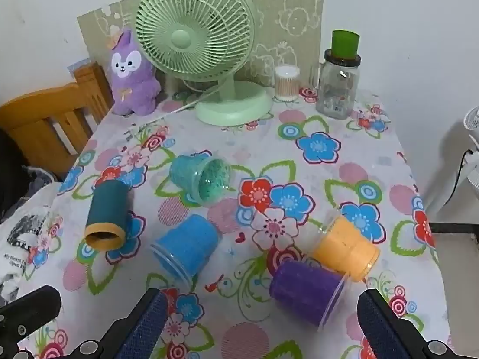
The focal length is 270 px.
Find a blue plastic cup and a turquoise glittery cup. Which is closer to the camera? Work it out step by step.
Blue plastic cup: pixel (183, 251), depth ≈ 30.6 cm
Turquoise glittery cup: pixel (198, 169), depth ≈ 36.5 cm
Depths: 30.6 < 36.5
Answer: blue plastic cup
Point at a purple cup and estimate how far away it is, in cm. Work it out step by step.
Location: (311, 292)
Opposite edges: (275, 272), (336, 305)
Size in pixels = √((336 - 275)² + (305 - 272)²) = 69 px
Physical size ≈ 7.6 cm
Depth = focal length × physical size / size in pixels = 270 × 7.6 / 69 = 29.7 cm
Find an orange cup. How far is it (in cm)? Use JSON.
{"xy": [342, 249], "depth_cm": 30.2}
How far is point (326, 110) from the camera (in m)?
0.523
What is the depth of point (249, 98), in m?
0.547
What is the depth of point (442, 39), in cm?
43.2
